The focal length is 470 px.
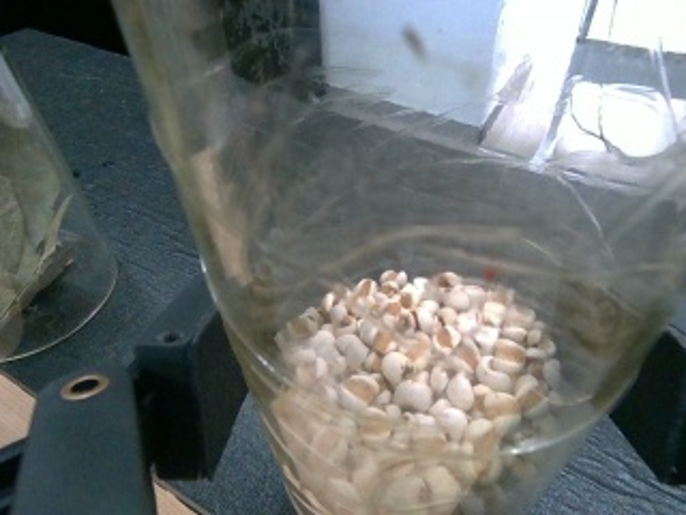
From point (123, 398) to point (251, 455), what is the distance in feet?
0.270

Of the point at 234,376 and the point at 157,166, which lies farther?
the point at 157,166

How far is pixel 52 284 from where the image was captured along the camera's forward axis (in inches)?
6.36

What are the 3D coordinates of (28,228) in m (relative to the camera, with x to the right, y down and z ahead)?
(-0.101, -0.009, 0.156)

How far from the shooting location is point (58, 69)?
0.329 m

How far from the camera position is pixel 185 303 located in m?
0.084

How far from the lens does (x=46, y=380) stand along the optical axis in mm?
157

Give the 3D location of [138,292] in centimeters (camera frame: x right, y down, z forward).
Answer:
(-7.8, 1.4, 18.3)

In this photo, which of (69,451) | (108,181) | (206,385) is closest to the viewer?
(69,451)

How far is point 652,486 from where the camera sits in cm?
12.3

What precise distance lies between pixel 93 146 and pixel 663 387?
0.275 meters

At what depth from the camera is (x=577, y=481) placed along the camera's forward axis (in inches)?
4.93

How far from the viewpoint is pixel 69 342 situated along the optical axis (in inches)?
6.63

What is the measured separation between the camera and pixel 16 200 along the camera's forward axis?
157 millimetres

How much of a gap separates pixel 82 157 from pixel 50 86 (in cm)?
9.9

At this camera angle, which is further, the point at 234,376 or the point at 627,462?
the point at 627,462

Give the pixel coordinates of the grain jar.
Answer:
(431, 322)

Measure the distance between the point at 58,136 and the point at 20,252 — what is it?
0.471 feet
